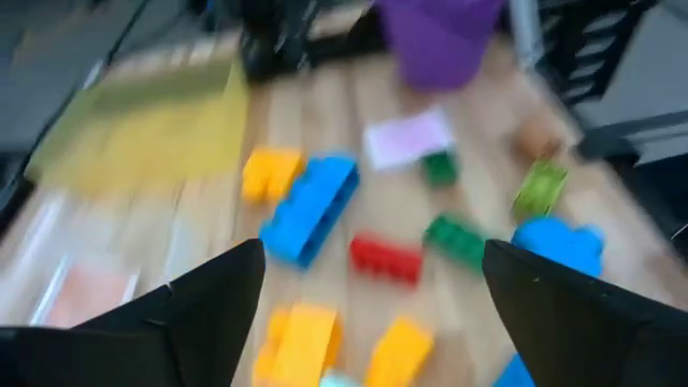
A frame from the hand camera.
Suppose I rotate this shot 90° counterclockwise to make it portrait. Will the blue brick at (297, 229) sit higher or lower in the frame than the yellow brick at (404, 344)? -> Lower.
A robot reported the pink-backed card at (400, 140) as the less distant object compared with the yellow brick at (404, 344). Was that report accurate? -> No.
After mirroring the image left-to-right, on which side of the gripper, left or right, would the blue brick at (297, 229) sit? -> Right.
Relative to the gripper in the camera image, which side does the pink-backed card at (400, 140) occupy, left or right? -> Right.
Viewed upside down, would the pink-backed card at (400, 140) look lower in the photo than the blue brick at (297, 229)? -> Yes.
